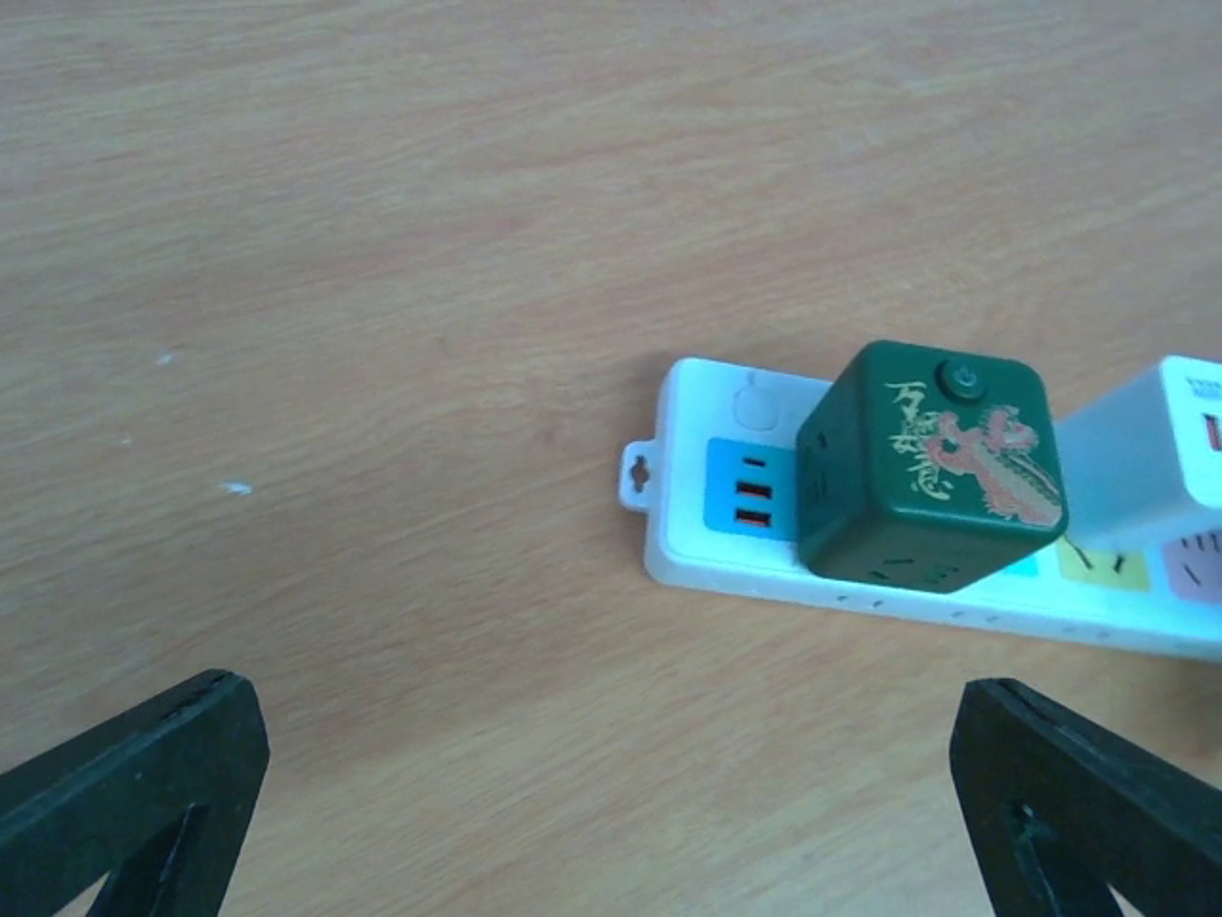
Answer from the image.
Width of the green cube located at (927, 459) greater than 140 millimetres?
no
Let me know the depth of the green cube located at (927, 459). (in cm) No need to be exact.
19 centimetres
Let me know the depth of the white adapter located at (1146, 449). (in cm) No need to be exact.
22 centimetres
